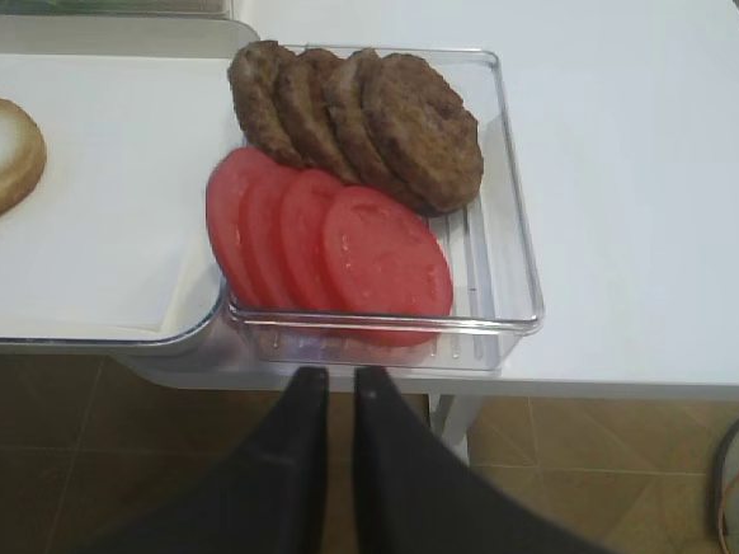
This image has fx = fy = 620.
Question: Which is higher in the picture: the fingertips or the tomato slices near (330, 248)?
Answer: The tomato slices near (330, 248).

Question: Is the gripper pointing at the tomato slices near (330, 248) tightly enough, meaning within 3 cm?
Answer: yes

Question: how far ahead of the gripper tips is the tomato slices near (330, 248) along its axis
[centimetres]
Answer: Approx. 15.6 cm.

